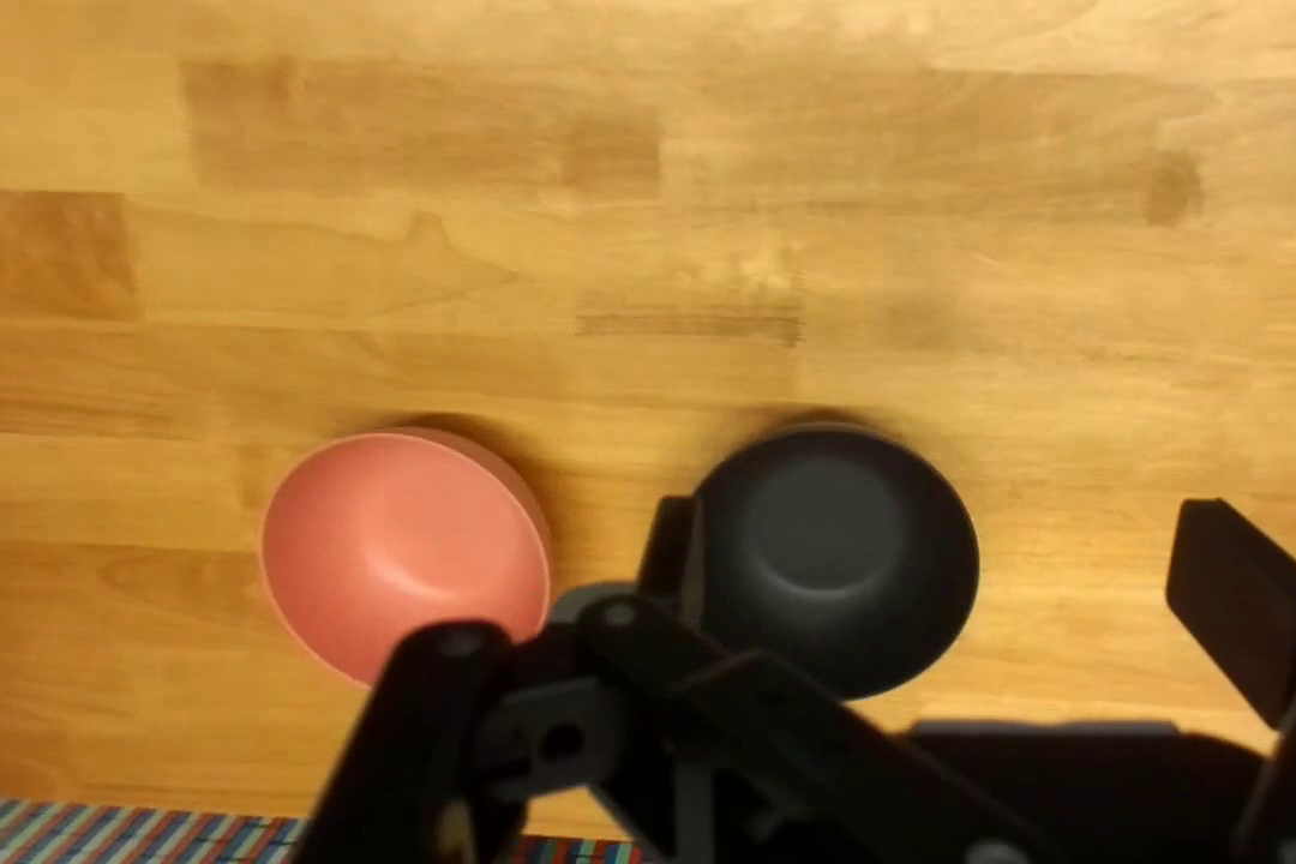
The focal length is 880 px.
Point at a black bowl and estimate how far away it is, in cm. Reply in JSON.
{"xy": [840, 535], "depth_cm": 55.2}
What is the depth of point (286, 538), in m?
0.53
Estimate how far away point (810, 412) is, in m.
0.53
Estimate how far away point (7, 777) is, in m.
0.67
